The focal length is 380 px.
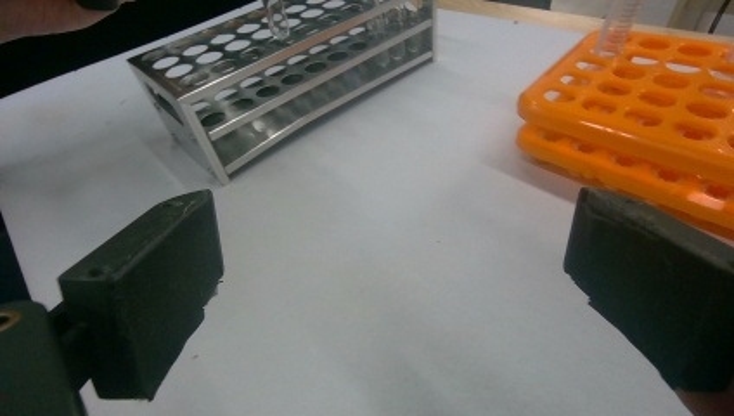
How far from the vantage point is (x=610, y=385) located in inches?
6.07

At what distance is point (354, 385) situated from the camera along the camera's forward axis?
0.168 m

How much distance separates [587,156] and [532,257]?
7.2 centimetres

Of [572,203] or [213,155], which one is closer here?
[572,203]

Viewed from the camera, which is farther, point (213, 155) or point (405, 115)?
point (405, 115)

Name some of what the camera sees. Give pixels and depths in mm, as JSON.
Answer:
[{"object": "metal rack", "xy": [286, 73], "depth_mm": 299}, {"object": "orange rack", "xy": [658, 130], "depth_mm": 189}]

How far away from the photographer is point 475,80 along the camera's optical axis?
342 mm

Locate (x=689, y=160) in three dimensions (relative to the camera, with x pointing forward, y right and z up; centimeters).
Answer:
(17.9, 15.5, 2.3)

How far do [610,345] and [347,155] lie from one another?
0.659 feet

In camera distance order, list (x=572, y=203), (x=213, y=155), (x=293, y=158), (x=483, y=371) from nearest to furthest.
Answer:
(x=483, y=371)
(x=572, y=203)
(x=213, y=155)
(x=293, y=158)

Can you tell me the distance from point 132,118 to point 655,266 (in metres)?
0.432

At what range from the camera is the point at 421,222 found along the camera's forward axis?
0.231 m

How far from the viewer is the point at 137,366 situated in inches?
2.47

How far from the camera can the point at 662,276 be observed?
0.218 ft

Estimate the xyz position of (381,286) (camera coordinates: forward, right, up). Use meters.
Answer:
(0.203, 0.008, -0.043)

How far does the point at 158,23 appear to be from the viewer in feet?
2.123

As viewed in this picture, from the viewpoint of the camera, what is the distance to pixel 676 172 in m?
0.199

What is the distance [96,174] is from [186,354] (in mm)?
212
